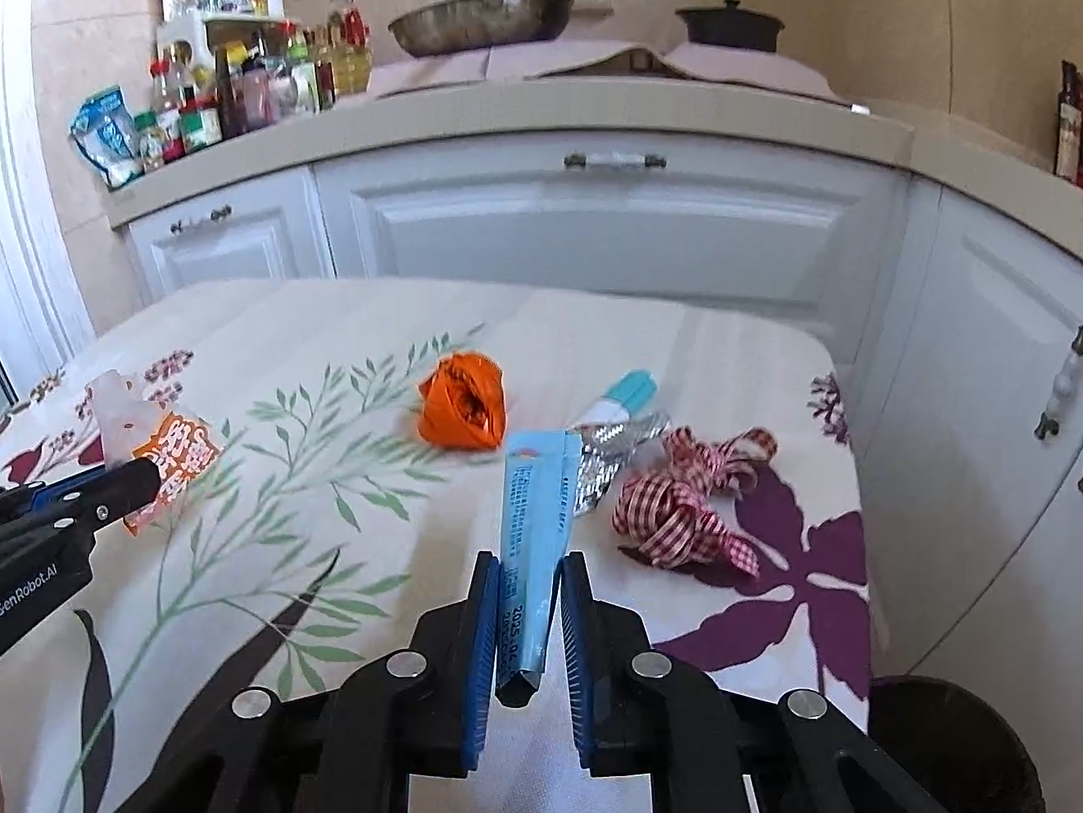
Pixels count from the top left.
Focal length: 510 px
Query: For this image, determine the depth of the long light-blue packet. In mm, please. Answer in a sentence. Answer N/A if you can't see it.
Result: It's about 132 mm away.
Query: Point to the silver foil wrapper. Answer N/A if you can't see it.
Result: (609, 452)
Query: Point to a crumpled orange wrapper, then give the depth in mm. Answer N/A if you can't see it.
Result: (463, 403), 229 mm
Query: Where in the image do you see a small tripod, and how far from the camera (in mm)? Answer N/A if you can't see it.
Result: N/A
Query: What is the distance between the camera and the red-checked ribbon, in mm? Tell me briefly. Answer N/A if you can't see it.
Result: 166 mm from the camera.
